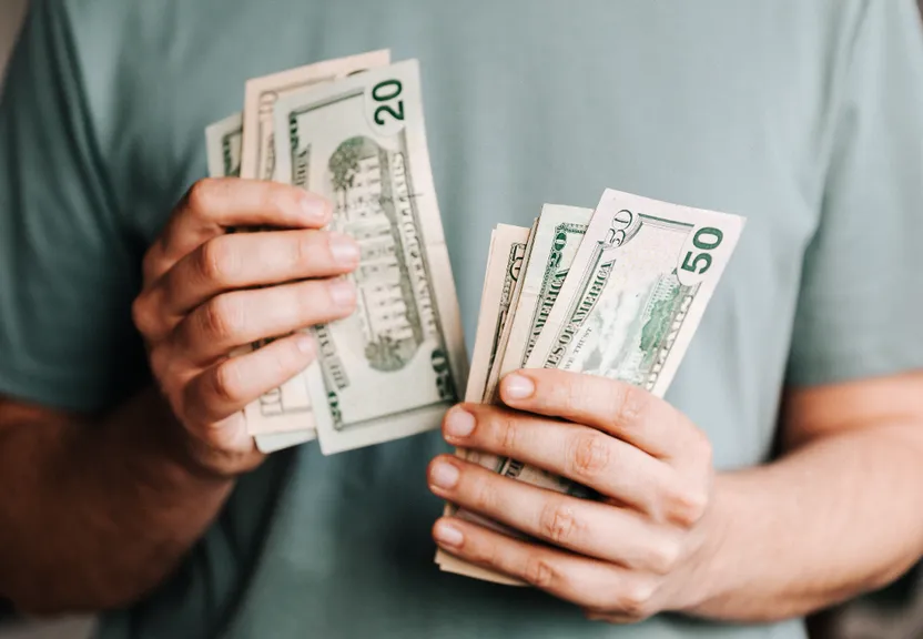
(1) distance camera the us dollar bill at pixel column 395, row 260
Measure in metres.
Solution: It's about 0.468 m away.
(2) At what distance from the camera does the spot at pixel column 445, row 144 appear in metres?
Solution: Approximately 0.490 m.
(3) Say the depth of the spot at pixel column 315, row 155. Measure in metres.
Solution: 0.477 m.
